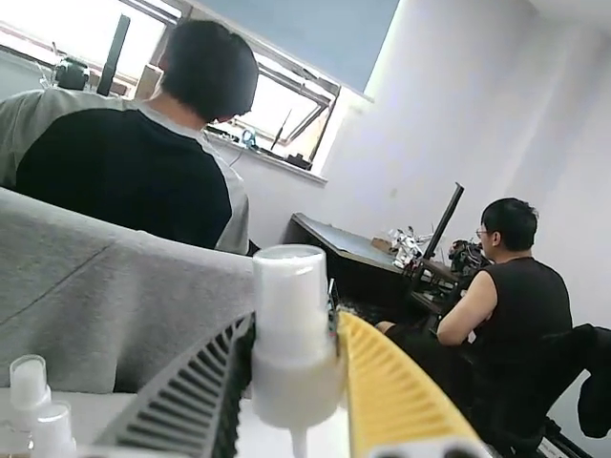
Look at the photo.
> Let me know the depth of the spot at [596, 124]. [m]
Approximately 2.58m.
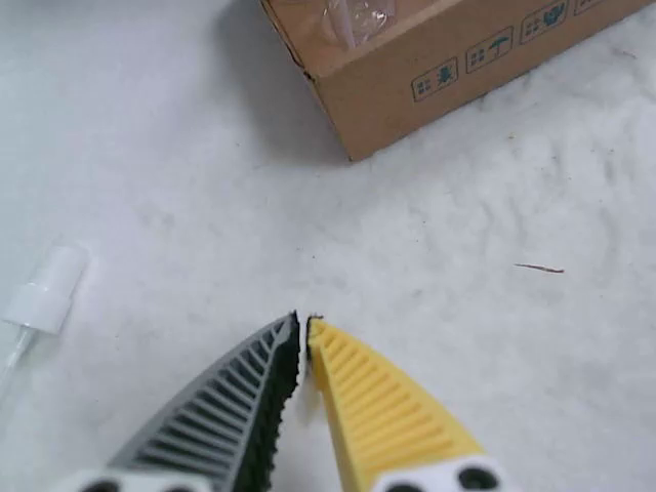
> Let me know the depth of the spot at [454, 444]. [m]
Approximately 0.09m.
